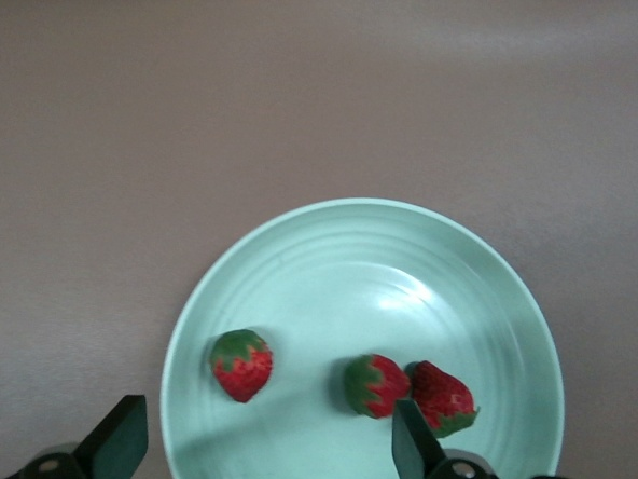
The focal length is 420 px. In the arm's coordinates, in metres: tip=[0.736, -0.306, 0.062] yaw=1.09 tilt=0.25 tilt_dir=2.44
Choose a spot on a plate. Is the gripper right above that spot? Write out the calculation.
Plate: at (340, 279)
Going straight down, the gripper lands at: (271, 397)
Error right in the image ~ 0.039 m
Error up in the image ~ 0.062 m
Image right, in the arm's axes = (cos(yaw), sin(yaw)) = (cos(1.09), sin(1.09)) = (0.462, 0.887)
Image up, in the arm's axes = (-sin(yaw), cos(yaw)) = (-0.887, 0.462)
Move = error right * image right + error up * image up = 0.039 * (0.462, 0.887) + 0.062 * (-0.887, 0.462) = (-0.037, 0.063) m
Target = tip + move = (0.736, -0.306) + (-0.037, 0.063) = (0.699, -0.243) m
Length of the move = sqrt((-0.037)**2 + 0.063**2) = 0.073 m
Lined up (within 0.02 m)? 0.073 >= 0.02, so no
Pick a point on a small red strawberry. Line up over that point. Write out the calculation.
Small red strawberry: at (241, 356)
Going straight down, the gripper lands at: (271, 397)
Error right in the image ~ -0.013 m
Error up in the image ~ 0.023 m
Image right, in the arm's axes = (cos(yaw), sin(yaw)) = (cos(1.09), sin(1.09)) = (0.462, 0.887)
Image up, in the arm's axes = (-sin(yaw), cos(yaw)) = (-0.887, 0.462)
Move = error right * image right + error up * image up = -0.013 * (0.462, 0.887) + 0.023 * (-0.887, 0.462) = (-0.026, -0.001) m
Target = tip + move = (0.736, -0.306) + (-0.026, -0.001) = (0.710, -0.307) m
Length of the move = sqrt((-0.026)**2 + (-0.001)**2) = 0.026 m
Lined up before the move (within 0.02 m)? 0.026 >= 0.02, so no
